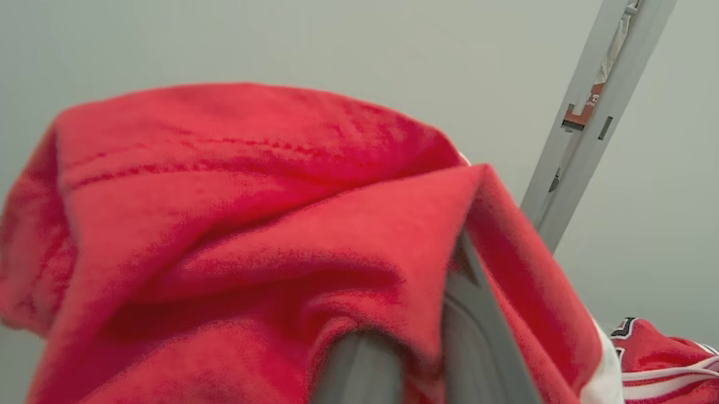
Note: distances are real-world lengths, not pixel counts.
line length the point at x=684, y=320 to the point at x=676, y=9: 51.3 cm
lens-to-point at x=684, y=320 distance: 73.9 cm
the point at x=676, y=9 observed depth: 55.1 cm
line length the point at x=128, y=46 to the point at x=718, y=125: 83.9 cm
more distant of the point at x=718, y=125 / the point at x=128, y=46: the point at x=128, y=46
